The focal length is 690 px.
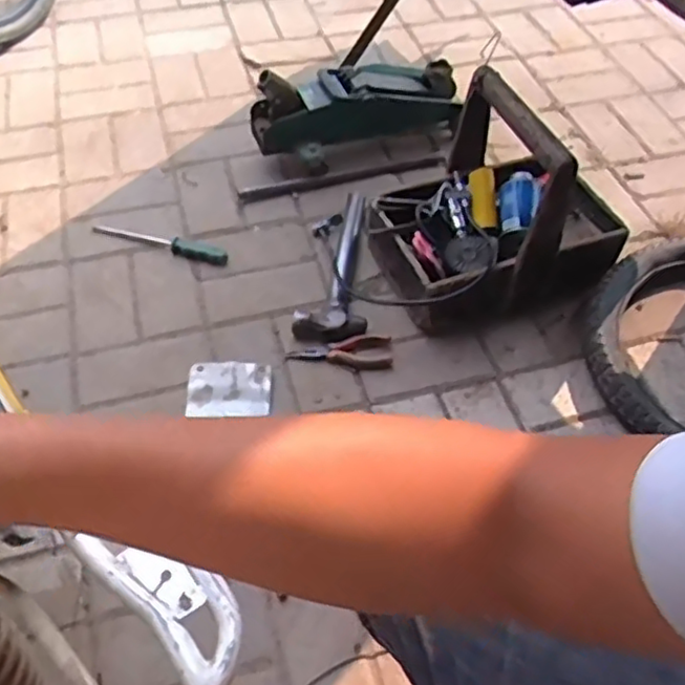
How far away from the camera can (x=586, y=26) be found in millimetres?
1467

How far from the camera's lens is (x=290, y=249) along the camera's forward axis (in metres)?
1.149

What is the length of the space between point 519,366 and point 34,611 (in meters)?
0.724

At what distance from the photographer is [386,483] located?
0.950 feet

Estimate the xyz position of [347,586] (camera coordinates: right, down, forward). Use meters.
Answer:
(0.002, 0.109, 0.304)

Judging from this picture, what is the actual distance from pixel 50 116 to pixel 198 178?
14.03 inches

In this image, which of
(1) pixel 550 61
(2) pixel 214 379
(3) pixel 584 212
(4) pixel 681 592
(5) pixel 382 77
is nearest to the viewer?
(4) pixel 681 592

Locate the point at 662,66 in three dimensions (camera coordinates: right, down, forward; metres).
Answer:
(0.639, -0.550, 1.382)

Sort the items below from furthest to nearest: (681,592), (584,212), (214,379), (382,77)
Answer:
(382,77) > (584,212) > (214,379) > (681,592)

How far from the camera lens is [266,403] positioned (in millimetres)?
957

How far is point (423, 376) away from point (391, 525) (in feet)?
2.388

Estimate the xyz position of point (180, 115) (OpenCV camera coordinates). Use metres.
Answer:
(-0.317, -0.445, 1.363)

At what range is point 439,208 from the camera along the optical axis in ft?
3.438

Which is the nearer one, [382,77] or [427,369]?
[427,369]

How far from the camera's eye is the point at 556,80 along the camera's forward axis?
138.9 cm

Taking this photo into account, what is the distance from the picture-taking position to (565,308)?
1.049m

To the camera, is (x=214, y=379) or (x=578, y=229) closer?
(x=214, y=379)

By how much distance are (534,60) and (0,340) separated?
44.91 inches

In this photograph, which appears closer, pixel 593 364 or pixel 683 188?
pixel 593 364

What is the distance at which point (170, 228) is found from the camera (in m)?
1.169

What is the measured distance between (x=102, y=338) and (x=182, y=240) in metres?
0.212

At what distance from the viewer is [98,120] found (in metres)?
1.317

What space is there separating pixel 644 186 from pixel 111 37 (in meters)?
1.134
